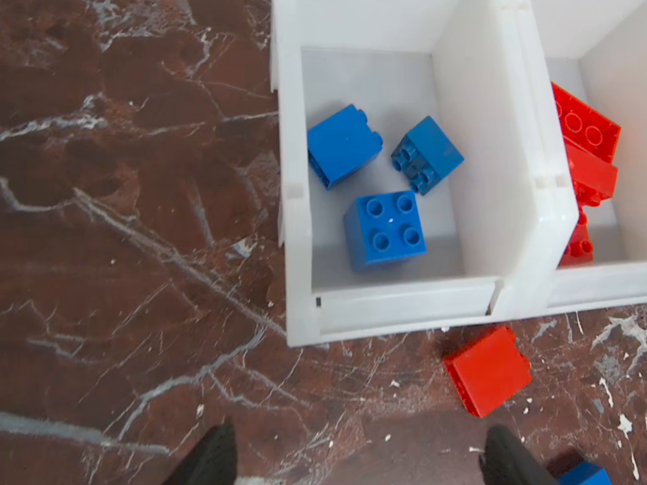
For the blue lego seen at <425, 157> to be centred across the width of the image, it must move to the left.
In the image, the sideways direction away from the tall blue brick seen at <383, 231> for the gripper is left.
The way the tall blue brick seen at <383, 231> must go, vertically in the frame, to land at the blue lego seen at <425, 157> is up.
